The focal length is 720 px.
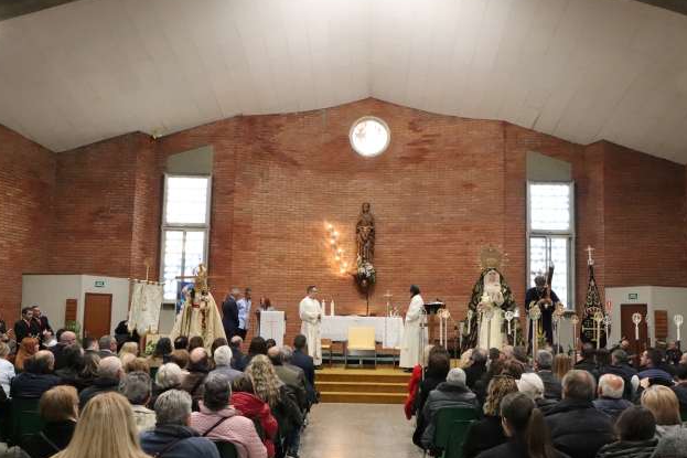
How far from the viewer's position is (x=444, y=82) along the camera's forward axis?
50.8 feet

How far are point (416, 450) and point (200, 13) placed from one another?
8.16 meters

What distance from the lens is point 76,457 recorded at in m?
2.62

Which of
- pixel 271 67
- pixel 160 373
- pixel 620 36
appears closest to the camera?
pixel 160 373

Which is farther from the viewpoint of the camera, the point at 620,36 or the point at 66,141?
the point at 66,141

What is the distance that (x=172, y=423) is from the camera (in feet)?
12.0

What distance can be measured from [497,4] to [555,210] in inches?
237

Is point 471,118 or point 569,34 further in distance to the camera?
point 471,118

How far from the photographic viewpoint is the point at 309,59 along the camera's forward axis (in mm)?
14941

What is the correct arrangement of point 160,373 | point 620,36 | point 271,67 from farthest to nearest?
point 271,67, point 620,36, point 160,373

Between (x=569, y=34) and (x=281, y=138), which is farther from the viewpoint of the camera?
(x=281, y=138)

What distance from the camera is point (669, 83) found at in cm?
1280

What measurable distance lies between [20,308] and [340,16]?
8756 millimetres

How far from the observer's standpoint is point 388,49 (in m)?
14.9

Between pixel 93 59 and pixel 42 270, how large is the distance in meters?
5.45

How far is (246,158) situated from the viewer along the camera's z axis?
1695 centimetres

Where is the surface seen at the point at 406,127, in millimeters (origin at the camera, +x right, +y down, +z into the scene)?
(1506, -2425, 17231)

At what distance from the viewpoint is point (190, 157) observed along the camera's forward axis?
55.7ft

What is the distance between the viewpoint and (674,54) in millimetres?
11913

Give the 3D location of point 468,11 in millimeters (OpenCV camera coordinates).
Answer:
(2190, -3813, 12656)

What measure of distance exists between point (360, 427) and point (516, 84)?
26.5 feet

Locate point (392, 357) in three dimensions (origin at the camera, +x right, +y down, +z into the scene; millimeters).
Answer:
(1020, 2687, 15052)

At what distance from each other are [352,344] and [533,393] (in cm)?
940
